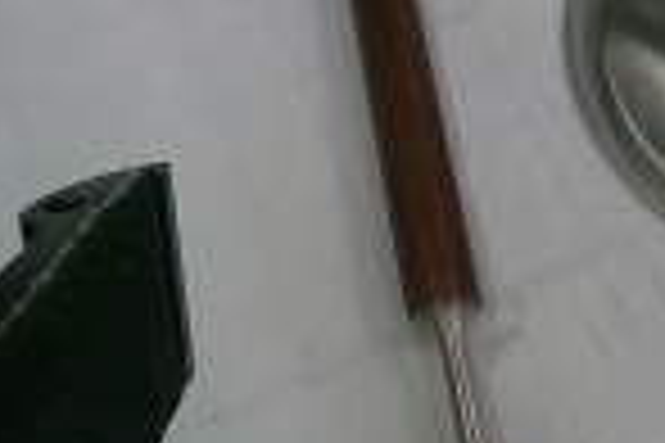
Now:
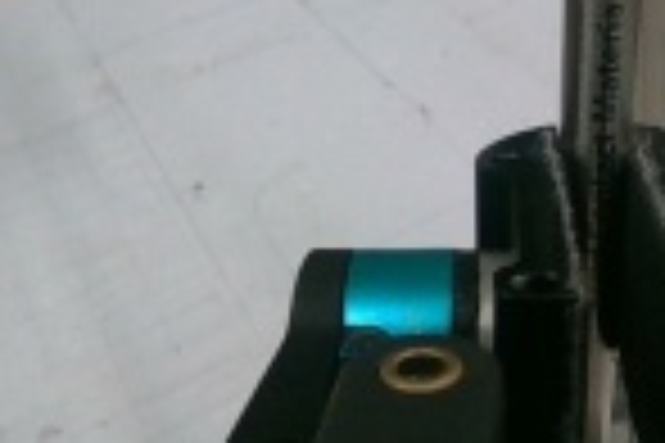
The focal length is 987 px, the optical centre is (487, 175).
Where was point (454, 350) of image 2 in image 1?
on the gripper
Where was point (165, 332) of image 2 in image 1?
out of view
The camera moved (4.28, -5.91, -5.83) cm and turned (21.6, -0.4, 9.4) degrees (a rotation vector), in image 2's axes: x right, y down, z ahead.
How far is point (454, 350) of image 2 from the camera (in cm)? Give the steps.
In image 1: it moves with the camera, so can't triangulate
Depth ~ 7.0 cm
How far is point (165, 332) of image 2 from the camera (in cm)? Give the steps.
In image 1: out of view, so can't triangulate
Depth ~ 40.7 cm
